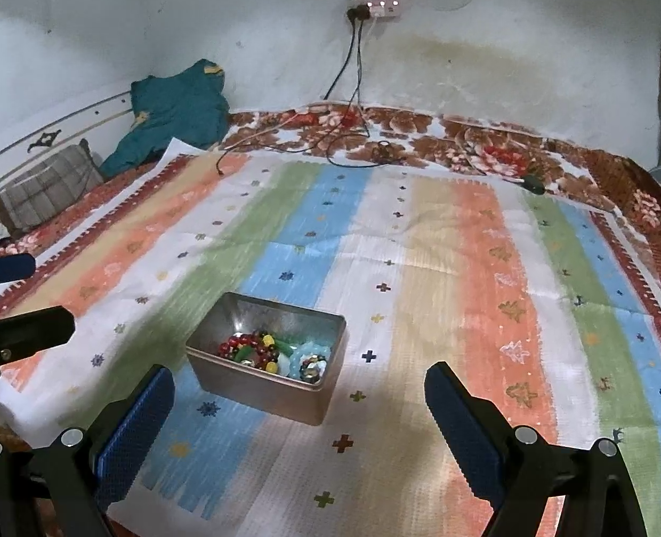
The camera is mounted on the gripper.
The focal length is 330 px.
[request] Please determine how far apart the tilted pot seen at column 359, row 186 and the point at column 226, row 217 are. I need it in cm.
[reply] no tilted pot in this image
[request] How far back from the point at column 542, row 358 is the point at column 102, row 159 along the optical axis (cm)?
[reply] 61.0
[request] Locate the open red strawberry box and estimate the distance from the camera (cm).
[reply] open red strawberry box not found
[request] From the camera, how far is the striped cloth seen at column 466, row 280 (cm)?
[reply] 46.3
